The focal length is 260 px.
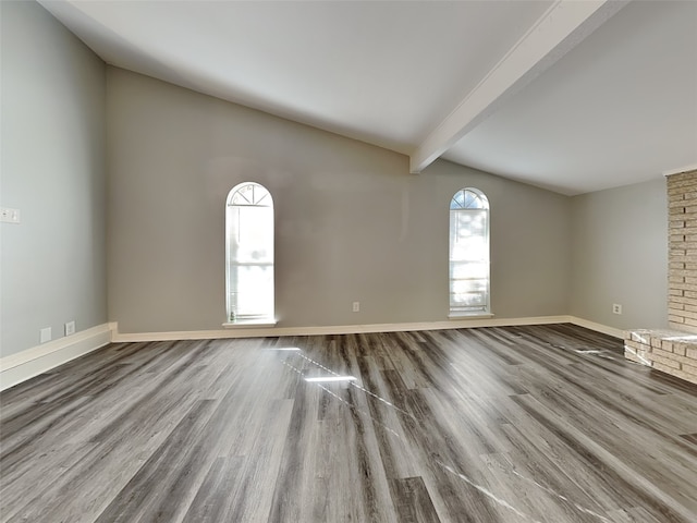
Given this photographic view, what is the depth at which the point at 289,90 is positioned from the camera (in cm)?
283

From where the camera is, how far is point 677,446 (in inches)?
60.5

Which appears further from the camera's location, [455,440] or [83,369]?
[83,369]

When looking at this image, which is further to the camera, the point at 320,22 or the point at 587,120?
the point at 587,120

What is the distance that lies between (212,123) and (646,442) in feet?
16.2

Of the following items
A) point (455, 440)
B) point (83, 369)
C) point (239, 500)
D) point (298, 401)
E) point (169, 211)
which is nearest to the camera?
point (239, 500)

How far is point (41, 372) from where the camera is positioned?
245 centimetres

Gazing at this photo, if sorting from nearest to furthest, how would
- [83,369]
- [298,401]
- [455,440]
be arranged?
[455,440], [298,401], [83,369]

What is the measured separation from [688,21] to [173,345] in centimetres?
493

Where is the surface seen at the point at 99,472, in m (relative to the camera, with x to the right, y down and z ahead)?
(-1.29, 1.09, 1.37)

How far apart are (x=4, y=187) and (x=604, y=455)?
4722 millimetres

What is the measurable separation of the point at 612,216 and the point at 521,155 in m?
1.70

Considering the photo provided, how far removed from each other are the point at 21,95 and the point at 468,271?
5.34 m

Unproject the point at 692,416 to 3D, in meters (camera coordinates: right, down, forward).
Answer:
(2.36, 1.06, 1.80)

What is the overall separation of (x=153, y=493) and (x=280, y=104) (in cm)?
356

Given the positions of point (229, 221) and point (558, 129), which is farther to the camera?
point (229, 221)

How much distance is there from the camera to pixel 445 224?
3.91 meters

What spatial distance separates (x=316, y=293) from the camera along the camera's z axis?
144 inches

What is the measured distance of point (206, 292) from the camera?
3477 mm

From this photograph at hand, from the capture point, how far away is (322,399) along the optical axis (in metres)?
2.05

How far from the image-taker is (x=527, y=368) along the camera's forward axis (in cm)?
256

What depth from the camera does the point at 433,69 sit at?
208 cm

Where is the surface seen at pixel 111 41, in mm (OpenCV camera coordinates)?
(-2500, -2316, 2777)
